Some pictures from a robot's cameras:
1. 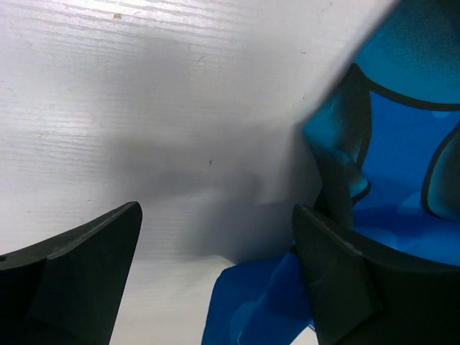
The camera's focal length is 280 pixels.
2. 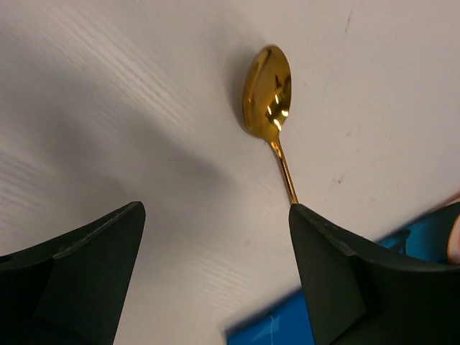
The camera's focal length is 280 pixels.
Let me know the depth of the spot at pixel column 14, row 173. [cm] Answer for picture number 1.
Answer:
around 15.2 centimetres
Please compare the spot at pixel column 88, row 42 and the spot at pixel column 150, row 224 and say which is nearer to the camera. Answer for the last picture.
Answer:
the spot at pixel column 88, row 42
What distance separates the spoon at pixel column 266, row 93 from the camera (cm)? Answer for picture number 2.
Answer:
around 18.2 centimetres
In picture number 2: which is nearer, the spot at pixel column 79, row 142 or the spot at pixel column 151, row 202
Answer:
the spot at pixel column 79, row 142
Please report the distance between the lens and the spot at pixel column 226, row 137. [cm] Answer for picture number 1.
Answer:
around 17.1 centimetres
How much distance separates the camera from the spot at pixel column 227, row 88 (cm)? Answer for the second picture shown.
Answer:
around 18.9 centimetres
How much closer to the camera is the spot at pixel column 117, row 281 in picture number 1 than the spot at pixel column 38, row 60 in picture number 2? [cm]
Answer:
2.1 centimetres
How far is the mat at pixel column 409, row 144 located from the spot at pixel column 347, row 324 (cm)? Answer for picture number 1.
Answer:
around 16.8 centimetres
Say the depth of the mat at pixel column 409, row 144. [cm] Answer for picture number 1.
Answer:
around 20.2 centimetres
